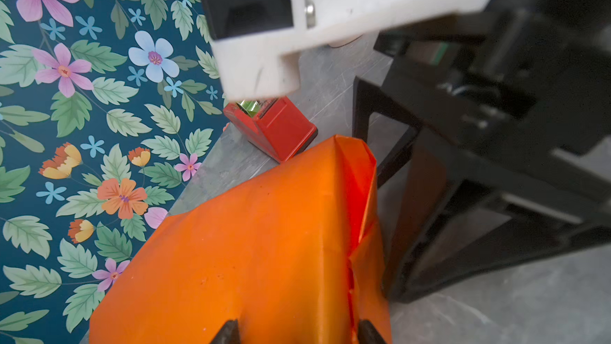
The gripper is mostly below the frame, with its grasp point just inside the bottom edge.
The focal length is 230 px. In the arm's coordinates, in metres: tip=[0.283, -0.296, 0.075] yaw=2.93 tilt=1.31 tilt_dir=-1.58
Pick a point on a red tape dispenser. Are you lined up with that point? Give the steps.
Red tape dispenser: pixel (276, 127)
Spot straight below the gripper: (297, 335)
Gap right in the picture ≈ -0.037 m
Gap up in the picture ≈ 0.212 m
Picture right, in the arm's axes = (cos(yaw), sin(yaw)) = (cos(2.93), sin(2.93)) = (-0.978, 0.210)
Picture up, in the arm's axes = (-sin(yaw), cos(yaw)) = (-0.210, -0.978)
Move = gap right × picture right + gap up × picture up = -0.037 × (-0.978, 0.210) + 0.212 × (-0.210, -0.978) = (-0.008, -0.215) m
New position = tip + move = (0.283, -0.296) + (-0.008, -0.215) = (0.275, -0.511) m
Distance to move = √((-0.008)² + (-0.215)²) = 0.215 m
Lined up (within 0.02 m)? 0.215 ≥ 0.02, so no
